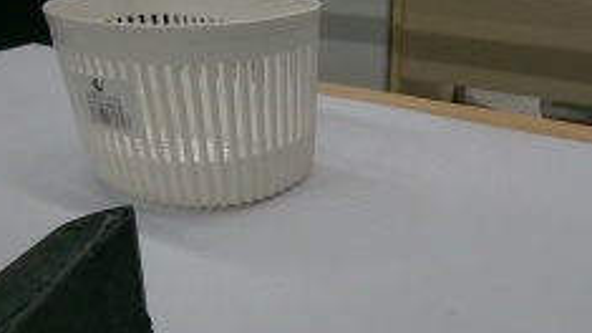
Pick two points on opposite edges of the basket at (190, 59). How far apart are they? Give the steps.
Physical size ≈ 14.7 cm
Edges: (78, 127), (319, 6)
Size in the image = √((319 - 78)² + (127 - 6)²) = 270 px
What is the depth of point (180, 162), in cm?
28.0
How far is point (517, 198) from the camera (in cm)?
31.2
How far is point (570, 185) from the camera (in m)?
0.328
